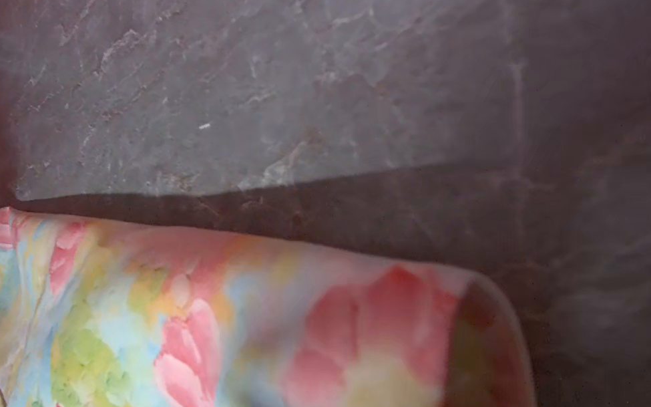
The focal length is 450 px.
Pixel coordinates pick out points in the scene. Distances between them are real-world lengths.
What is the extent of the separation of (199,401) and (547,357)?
0.081m

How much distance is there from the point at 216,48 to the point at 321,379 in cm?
11.9

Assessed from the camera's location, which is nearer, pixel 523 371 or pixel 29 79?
pixel 523 371

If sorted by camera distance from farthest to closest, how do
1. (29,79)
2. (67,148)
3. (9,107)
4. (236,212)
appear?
(9,107)
(29,79)
(67,148)
(236,212)

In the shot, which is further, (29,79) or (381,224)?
(29,79)

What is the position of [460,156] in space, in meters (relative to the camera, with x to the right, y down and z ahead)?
(0.028, -0.009, 0.103)

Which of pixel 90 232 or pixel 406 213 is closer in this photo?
pixel 406 213

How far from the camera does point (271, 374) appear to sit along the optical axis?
0.096m

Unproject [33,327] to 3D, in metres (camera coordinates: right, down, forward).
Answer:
(-0.135, 0.053, 0.190)

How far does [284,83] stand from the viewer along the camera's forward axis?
0.454 feet

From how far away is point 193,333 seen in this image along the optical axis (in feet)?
0.376

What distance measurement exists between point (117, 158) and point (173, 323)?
0.117 metres

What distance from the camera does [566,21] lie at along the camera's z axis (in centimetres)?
9.2

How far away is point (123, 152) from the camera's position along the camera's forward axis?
0.203 metres

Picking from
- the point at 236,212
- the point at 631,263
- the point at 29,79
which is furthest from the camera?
the point at 29,79

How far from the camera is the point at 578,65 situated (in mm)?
90

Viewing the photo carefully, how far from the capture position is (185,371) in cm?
11.6

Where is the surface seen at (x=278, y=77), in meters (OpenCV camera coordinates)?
(-0.016, -0.036, 0.141)

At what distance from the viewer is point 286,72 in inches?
5.43

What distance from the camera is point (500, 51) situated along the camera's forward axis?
9.9 centimetres

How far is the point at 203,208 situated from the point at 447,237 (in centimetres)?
9.3

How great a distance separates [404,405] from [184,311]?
6.6 cm

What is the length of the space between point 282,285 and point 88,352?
3.53 inches
